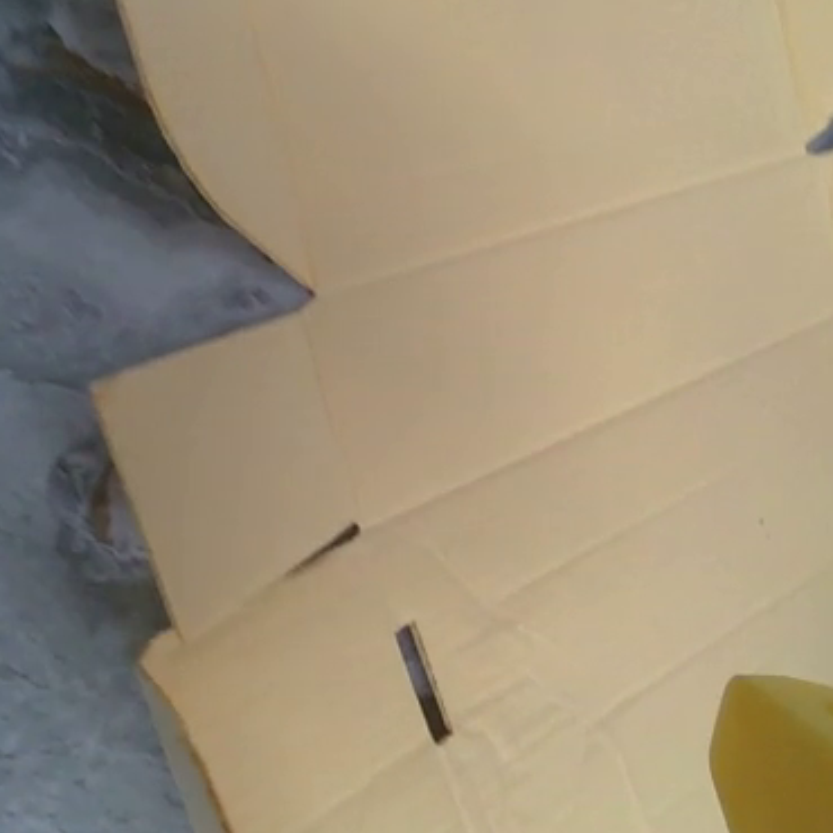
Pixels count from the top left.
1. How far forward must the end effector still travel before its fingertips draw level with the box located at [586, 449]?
85 mm
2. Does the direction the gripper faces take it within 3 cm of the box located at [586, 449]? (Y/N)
N
